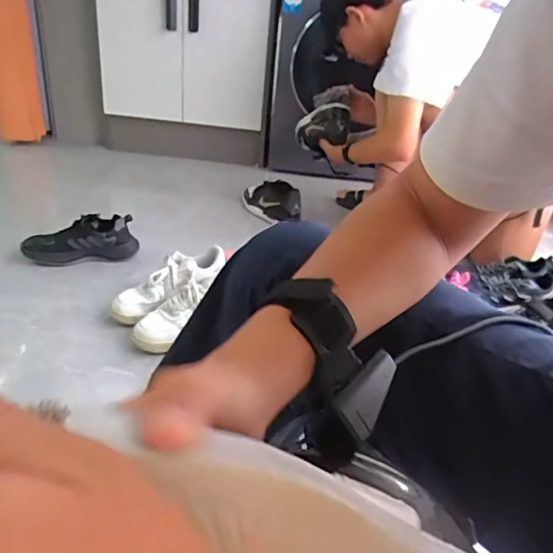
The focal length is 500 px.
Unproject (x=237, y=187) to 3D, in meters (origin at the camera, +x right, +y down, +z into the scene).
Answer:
(-0.171, -0.390, 2.194)

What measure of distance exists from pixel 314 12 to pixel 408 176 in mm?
1793

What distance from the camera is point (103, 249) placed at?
4.533 feet

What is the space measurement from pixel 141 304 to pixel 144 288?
0.043 metres

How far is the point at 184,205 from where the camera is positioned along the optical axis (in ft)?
6.914

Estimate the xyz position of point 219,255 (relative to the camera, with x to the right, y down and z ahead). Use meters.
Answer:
(-0.143, -0.054, 1.254)

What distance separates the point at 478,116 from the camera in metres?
0.295

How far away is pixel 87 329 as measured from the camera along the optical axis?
105.4 cm

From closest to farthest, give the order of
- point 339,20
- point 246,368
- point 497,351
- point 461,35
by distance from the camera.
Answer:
point 246,368
point 497,351
point 461,35
point 339,20

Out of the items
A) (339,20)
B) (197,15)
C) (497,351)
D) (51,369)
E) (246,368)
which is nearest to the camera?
(246,368)

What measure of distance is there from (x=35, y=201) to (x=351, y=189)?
3.959 ft

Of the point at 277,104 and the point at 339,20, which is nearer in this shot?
the point at 339,20

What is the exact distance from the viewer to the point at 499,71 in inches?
11.15

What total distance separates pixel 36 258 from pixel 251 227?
70.7cm

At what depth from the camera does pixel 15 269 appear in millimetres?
1313

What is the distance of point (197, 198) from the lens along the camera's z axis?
86.67 inches

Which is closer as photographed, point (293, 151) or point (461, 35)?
point (461, 35)

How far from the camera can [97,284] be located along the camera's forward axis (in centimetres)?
135.6

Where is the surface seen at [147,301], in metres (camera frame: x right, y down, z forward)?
(-0.297, 0.058, 1.153)

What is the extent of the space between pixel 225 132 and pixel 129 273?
104.6 cm

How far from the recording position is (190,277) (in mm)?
1173

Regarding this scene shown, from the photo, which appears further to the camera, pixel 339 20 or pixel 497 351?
pixel 339 20

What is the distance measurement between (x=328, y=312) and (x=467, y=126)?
5.56 inches
